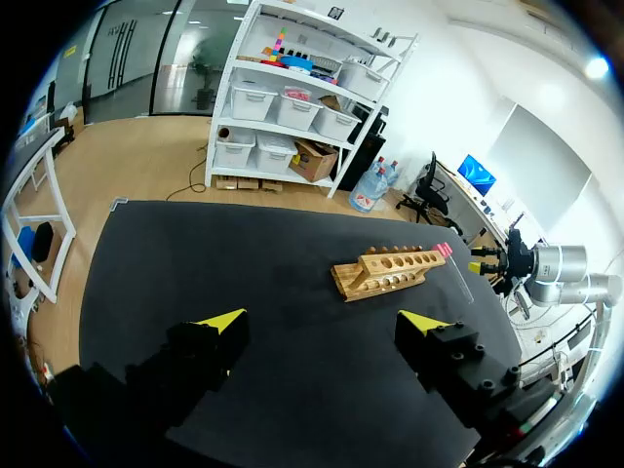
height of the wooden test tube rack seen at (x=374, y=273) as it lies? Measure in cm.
I'd say 8.5 centimeters.
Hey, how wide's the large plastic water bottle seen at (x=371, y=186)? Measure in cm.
Approximately 25.1 centimeters.
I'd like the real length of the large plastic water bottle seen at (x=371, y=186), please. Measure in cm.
Somewhere around 47.1 centimeters.
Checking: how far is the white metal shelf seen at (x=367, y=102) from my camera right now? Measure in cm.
Estimated at 128.5 centimeters.
